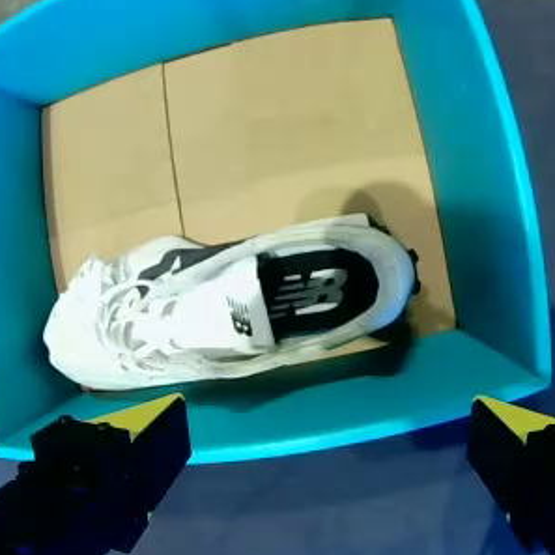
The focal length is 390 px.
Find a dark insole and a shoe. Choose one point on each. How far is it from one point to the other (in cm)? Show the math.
Dark insole: at (314, 290), depth ≈ 27.2 cm
Shoe: at (174, 313), depth ≈ 22.9 cm
Offset in the image plane ≈ 8.6 cm
Depth offset = 27.2 − 22.9 = 4.3 cm
Total distance = √(offset in the image plane² + depth offset²) = √(8.6² + 4.3²) = 9.6 cm
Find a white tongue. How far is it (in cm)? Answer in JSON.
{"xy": [219, 314], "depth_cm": 22.2}
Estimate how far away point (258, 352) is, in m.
0.219
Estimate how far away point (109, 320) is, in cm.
22.5
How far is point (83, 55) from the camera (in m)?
0.246
